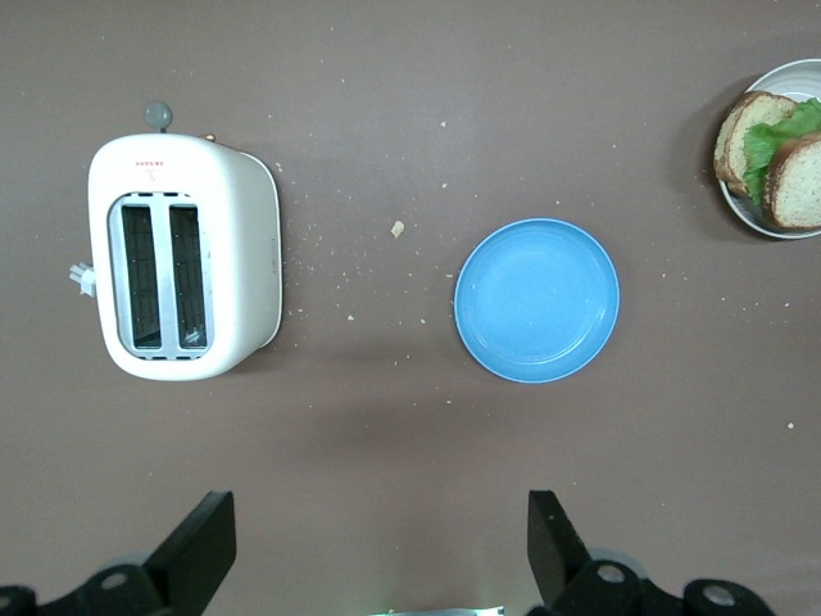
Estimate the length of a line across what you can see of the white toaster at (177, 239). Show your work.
True size ≈ 21.6 cm
Edge pixels: (177, 135), (177, 380)
Size in the image = 380 - 135 = 245 px
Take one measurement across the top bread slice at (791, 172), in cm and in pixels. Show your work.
True size ≈ 9.8 cm
Edge pixels: (791, 140), (791, 229)
Size in the image = 229 - 140 = 89 px
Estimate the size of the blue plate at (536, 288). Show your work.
True size ≈ 19.9 cm
Edge pixels: (499, 375), (573, 226)
Size in the image = √((573 - 499)² + (375 - 226)²) = 166 px
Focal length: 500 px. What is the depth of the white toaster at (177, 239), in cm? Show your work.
Depth = focal length × true size / size in the image = 500 × 21.6 / 245 = 44.1 cm
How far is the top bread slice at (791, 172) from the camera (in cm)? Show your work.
Depth = focal length × true size / size in the image = 500 × 9.8 / 89 = 55.1 cm
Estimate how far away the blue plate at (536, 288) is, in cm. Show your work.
Depth = focal length × true size / size in the image = 500 × 19.9 / 166 = 59.9 cm
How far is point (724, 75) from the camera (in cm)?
57.2
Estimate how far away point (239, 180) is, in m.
0.455
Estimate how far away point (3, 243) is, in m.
0.589
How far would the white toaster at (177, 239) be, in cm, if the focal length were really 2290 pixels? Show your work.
Depth = focal length × true size / size in the image = 2290 × 21.6 / 245 = 201.9 cm
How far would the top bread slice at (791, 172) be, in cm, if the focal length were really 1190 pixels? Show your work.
Depth = focal length × true size / size in the image = 1190 × 9.8 / 89 = 131.0 cm
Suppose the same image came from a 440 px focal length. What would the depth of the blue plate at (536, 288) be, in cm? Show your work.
Depth = focal length × true size / size in the image = 440 × 19.9 / 166 = 52.7 cm
